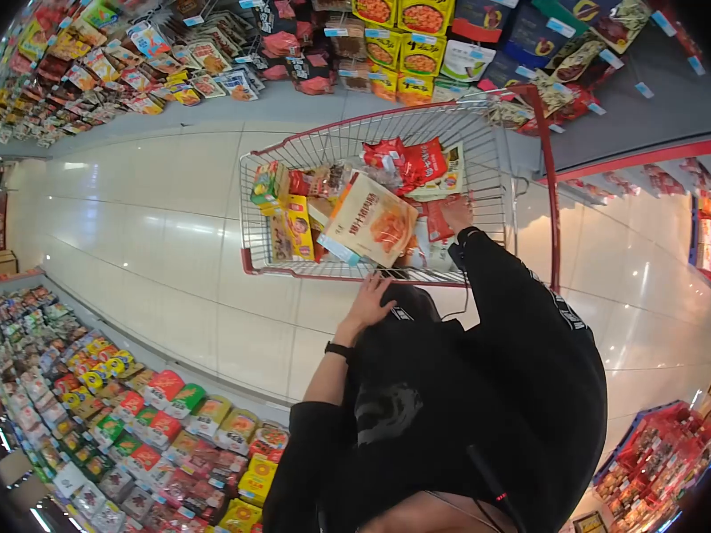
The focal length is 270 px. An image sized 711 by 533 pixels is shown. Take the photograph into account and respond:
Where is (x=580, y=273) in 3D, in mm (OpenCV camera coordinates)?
(1514, 47, 1360)

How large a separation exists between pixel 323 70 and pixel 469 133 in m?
0.76

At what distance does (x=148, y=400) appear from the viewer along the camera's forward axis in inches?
57.23

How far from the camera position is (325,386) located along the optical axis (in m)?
0.47

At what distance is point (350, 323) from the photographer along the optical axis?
584 millimetres

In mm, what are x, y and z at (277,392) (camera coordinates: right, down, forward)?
(-583, 958, 1838)

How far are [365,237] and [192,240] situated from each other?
1.57 m

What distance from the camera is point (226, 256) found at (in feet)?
5.65

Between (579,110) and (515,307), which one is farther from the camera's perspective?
(579,110)

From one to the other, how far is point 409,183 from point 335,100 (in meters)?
0.84

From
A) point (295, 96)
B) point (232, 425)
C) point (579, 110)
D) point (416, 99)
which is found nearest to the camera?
point (579, 110)

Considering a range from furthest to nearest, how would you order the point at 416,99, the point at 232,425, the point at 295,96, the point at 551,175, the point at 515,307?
the point at 232,425 > the point at 295,96 > the point at 416,99 > the point at 551,175 > the point at 515,307

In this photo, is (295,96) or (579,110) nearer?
(579,110)

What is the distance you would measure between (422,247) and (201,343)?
1.90 meters

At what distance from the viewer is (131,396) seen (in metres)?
1.43

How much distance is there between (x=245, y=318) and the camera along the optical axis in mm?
1772

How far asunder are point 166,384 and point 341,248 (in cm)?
188.6

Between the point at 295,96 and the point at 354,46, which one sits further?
the point at 295,96

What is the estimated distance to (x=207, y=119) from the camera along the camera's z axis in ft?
5.02

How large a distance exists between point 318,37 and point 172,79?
44.49 inches

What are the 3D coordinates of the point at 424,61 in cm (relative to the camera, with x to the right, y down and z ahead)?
(29.0, -82.9, 84.6)

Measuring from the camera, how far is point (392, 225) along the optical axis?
33.75 inches

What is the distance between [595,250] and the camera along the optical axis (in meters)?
1.25
